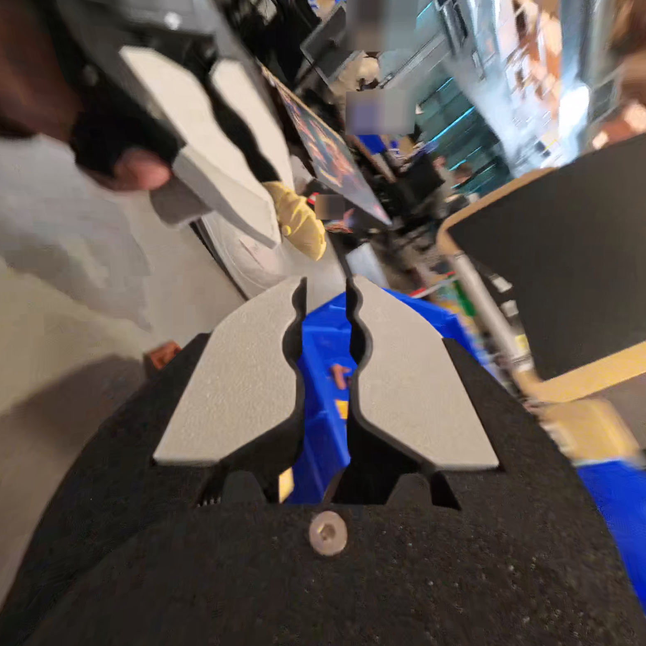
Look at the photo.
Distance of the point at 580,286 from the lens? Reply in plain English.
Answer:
The point at 580,286 has a depth from the camera of 19.2 inches.
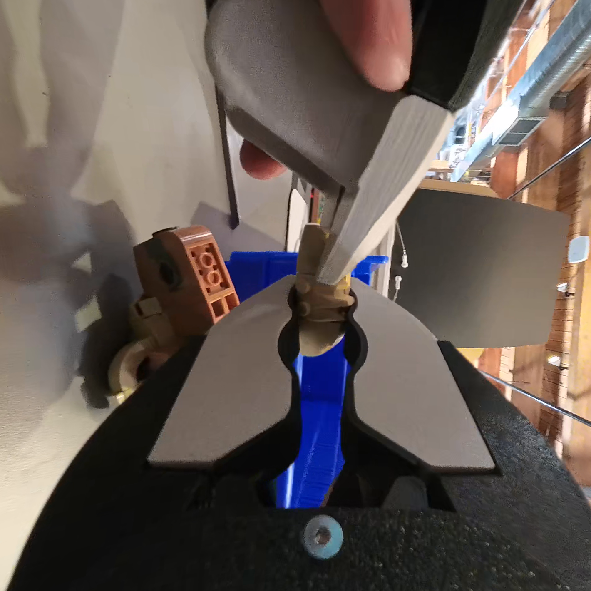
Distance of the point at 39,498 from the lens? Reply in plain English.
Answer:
The point at 39,498 has a depth from the camera of 5.1 inches.
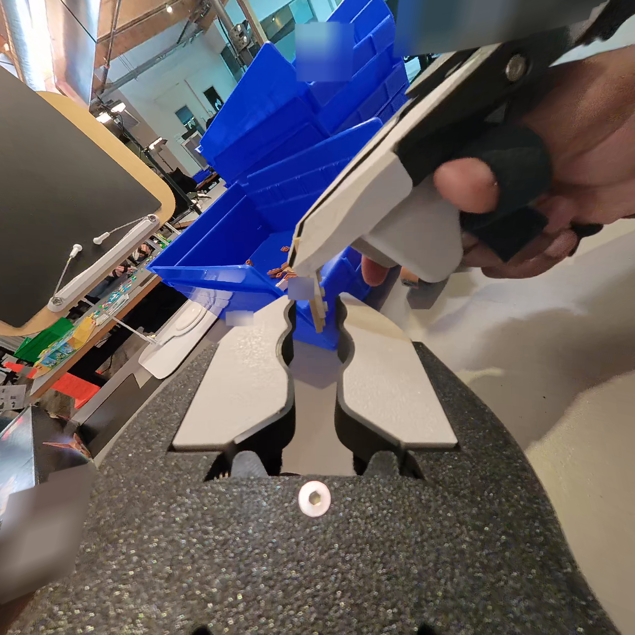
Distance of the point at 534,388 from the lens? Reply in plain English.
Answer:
The point at 534,388 has a depth from the camera of 6.5 inches.
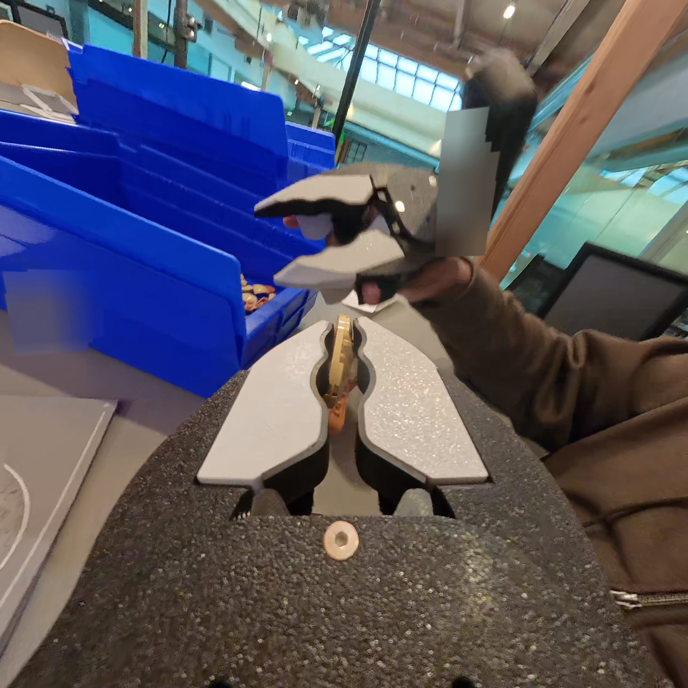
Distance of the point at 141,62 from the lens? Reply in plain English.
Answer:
The point at 141,62 has a depth from the camera of 12.7 inches.
